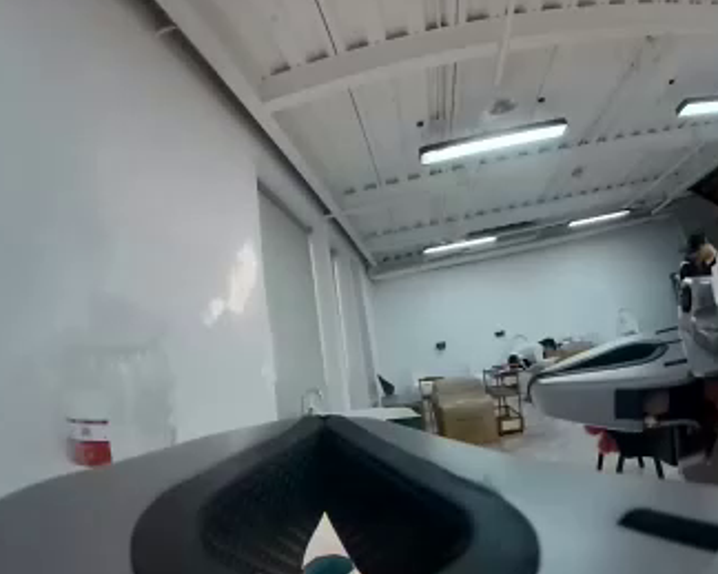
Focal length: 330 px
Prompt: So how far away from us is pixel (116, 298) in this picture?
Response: 0.82 meters.

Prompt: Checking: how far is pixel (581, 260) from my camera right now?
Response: 4.83 meters.

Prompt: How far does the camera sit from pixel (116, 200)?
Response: 0.85 meters.

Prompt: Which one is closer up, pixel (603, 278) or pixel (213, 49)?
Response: Pixel (213, 49).

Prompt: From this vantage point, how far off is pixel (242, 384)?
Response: 1.45 meters.

